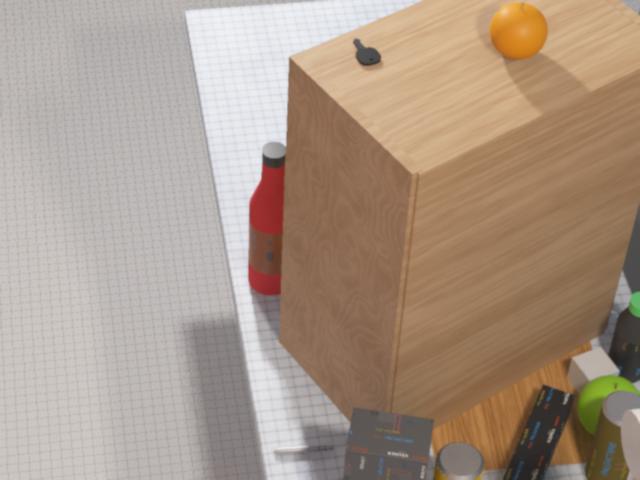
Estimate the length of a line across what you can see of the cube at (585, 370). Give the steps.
Real size ≈ 5.8 cm
Edges: (568, 379), (609, 359)
Apparent size = sqrt((609 - 568)^2 + (379 - 359)^2) = 46 px
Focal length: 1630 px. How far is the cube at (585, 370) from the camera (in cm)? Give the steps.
Distance = focal length * real size / apparent size = 1630 * 5.8 / 46 = 205.5 cm
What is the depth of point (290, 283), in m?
1.954
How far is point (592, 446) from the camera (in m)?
1.888
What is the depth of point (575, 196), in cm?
182.0
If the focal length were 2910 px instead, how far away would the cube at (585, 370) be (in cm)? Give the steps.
Distance = focal length * real size / apparent size = 2910 * 5.8 / 46 = 366.9 cm
